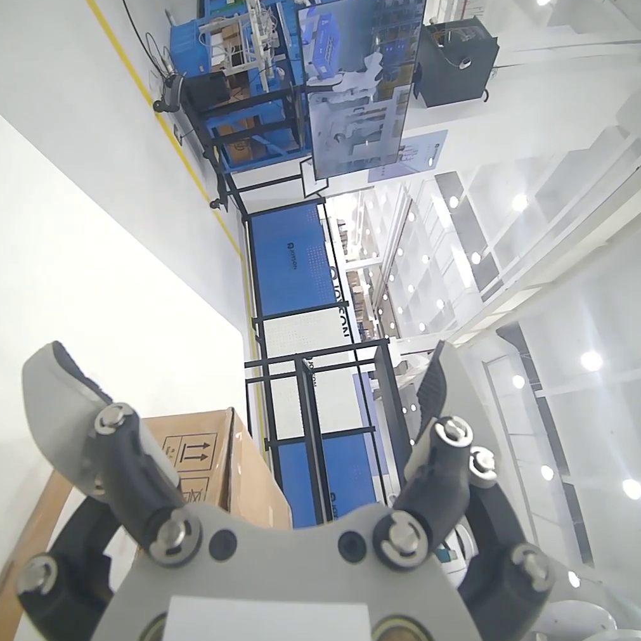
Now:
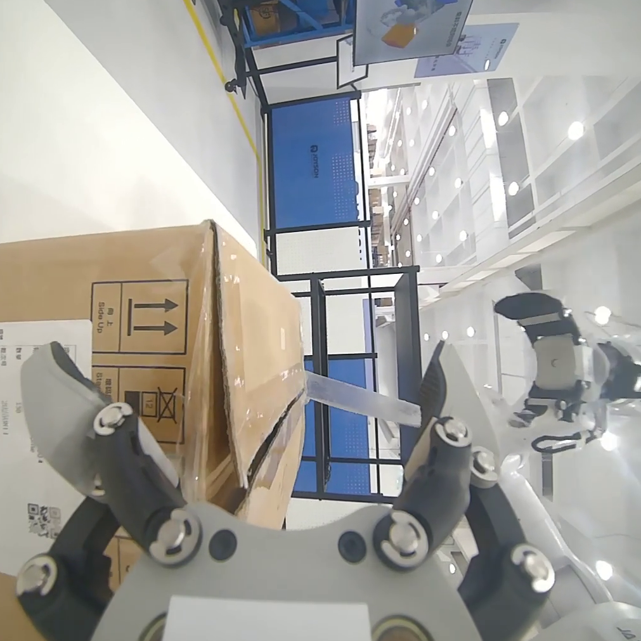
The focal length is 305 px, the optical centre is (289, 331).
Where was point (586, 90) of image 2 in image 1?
[520, 169]
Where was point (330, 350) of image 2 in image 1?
[325, 427]
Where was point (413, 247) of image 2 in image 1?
[396, 319]
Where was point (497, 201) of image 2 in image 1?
[464, 271]
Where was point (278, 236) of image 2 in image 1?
[266, 322]
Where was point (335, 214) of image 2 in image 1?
[316, 298]
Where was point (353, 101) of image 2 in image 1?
[319, 205]
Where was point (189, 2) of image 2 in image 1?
[177, 144]
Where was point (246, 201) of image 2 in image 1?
[235, 295]
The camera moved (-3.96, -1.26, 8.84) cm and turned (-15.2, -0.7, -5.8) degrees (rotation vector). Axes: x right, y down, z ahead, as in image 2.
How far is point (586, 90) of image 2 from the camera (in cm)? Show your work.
In image 1: (520, 169)
Lens distortion: too large to triangulate
Depth by eye ≈ 309.1 cm
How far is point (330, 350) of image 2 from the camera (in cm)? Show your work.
In image 1: (325, 427)
Lens distortion: small
Without the rotation = (325, 427) rotated by (15.2, 0.7, 5.8) degrees = (322, 346)
Shift in x = 322 - 330 = -8 px, too small to triangulate
Depth by eye ≈ 320.7 cm
